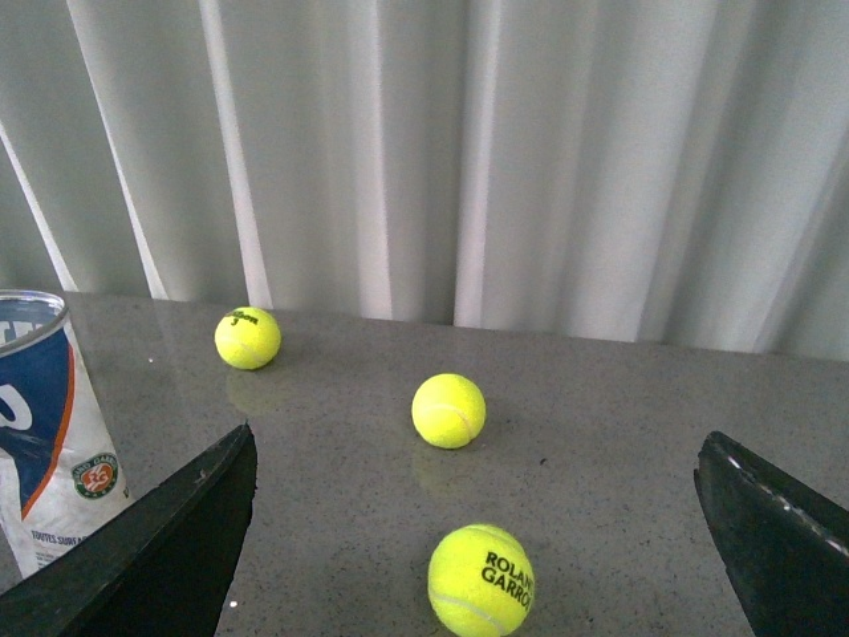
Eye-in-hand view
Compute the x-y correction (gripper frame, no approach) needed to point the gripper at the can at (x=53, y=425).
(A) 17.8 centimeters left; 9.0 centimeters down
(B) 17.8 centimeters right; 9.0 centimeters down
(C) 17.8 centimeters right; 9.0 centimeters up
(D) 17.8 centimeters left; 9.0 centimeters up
(A) 17.8 centimeters left; 9.0 centimeters down
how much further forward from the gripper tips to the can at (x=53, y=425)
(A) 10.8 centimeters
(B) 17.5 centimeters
(A) 10.8 centimeters
